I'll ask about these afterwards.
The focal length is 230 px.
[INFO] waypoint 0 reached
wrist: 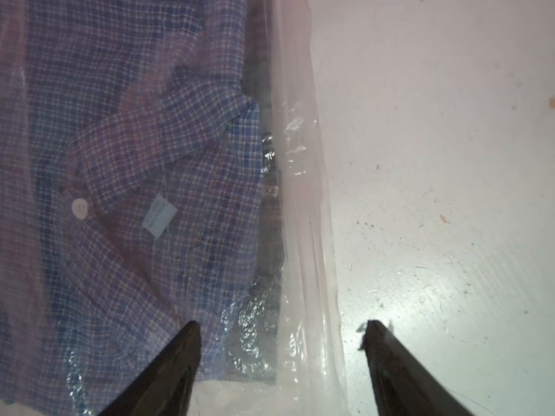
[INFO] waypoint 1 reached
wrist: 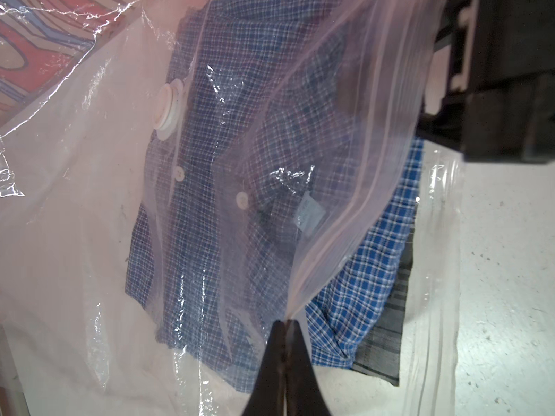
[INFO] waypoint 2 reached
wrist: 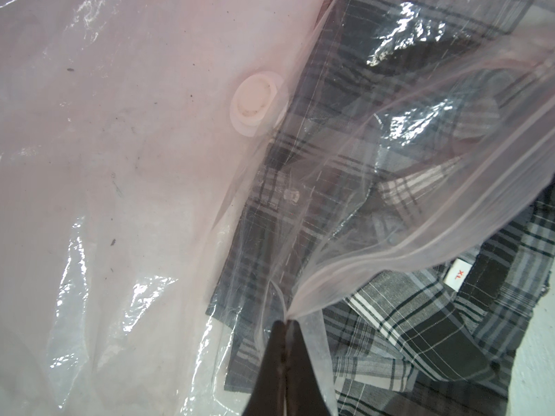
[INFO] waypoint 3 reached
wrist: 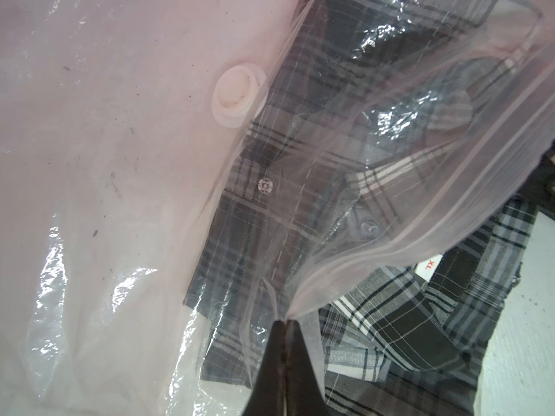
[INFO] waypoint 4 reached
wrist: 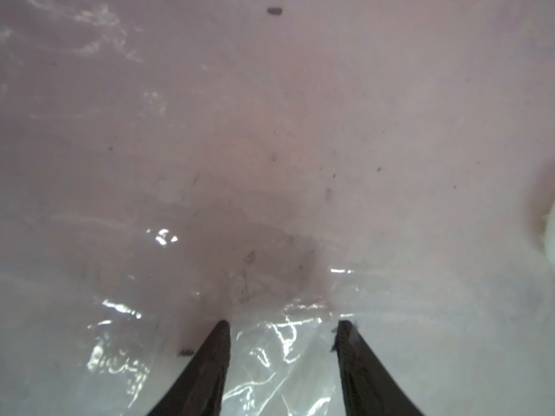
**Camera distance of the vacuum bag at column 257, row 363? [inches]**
4.0

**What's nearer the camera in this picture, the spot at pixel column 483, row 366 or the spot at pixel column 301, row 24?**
spot at pixel column 301, row 24

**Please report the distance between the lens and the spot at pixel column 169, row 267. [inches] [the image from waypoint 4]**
3.6

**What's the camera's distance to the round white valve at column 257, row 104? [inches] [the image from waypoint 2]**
8.0

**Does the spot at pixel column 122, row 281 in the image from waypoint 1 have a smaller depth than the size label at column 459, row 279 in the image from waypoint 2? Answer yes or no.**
No.

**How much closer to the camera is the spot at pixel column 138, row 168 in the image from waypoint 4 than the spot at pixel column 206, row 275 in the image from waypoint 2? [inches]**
4.8

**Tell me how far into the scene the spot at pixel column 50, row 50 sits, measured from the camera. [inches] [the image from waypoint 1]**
13.0

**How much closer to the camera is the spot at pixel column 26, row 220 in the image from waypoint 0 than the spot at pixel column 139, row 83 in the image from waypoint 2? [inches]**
2.1

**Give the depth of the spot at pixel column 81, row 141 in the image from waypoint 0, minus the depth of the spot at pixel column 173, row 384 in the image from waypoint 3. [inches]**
-2.2

